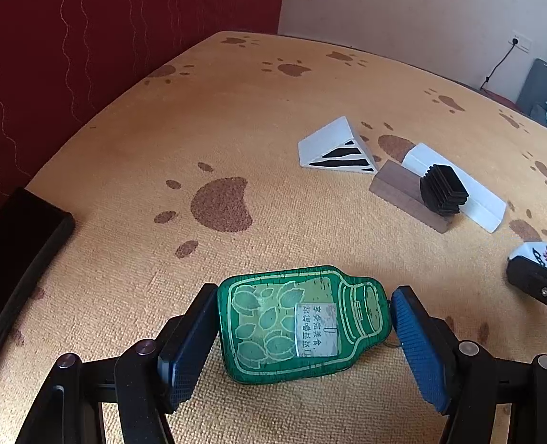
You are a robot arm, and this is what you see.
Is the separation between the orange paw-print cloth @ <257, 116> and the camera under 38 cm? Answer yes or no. yes
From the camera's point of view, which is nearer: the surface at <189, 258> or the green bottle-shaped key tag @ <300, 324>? the green bottle-shaped key tag @ <300, 324>
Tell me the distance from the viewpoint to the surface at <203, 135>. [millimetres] about 214 mm
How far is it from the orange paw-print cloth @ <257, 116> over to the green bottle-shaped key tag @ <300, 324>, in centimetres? about 18.7 cm
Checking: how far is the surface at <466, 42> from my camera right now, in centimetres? about 113.1 cm
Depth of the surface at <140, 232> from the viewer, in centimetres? about 15.1 cm
